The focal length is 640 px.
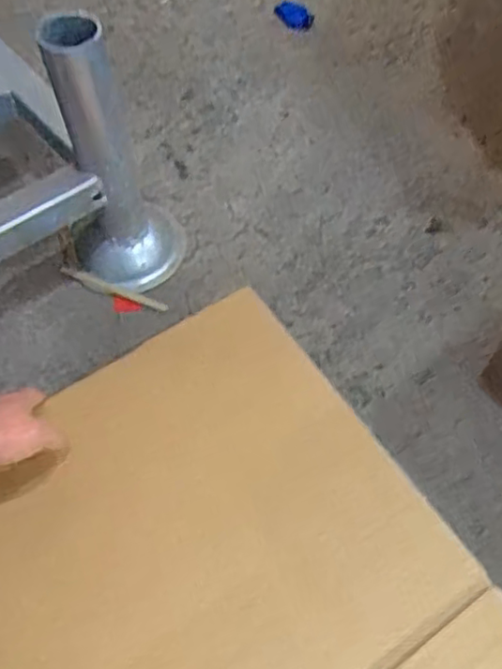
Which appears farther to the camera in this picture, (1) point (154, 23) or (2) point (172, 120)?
(1) point (154, 23)

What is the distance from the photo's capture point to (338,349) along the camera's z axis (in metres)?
0.726

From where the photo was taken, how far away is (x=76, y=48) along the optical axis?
551mm

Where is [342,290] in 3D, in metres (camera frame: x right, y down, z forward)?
(0.113, -0.053, 0.770)

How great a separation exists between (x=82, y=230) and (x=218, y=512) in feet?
1.324

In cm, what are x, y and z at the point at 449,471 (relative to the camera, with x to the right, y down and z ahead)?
(20.3, 14.0, 63.7)

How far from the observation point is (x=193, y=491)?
586 millimetres

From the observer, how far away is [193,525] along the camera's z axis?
569 millimetres

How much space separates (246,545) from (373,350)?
273 mm

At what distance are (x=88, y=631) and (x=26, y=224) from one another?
0.387m

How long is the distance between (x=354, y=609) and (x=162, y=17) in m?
0.924

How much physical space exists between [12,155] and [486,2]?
2.715 feet

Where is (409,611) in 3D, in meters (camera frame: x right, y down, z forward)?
(0.129, 0.225, 0.512)

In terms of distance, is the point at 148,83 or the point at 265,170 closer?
the point at 265,170

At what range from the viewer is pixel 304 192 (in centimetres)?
85.2

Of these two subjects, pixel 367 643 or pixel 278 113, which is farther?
pixel 278 113

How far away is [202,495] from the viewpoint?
1.914ft

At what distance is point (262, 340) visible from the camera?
638mm

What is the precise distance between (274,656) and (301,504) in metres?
0.124

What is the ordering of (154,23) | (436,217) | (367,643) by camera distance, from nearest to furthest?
(367,643), (436,217), (154,23)

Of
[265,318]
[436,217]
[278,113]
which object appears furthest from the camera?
[278,113]

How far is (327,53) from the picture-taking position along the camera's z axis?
0.996 metres

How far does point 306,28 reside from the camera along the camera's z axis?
104.3 cm
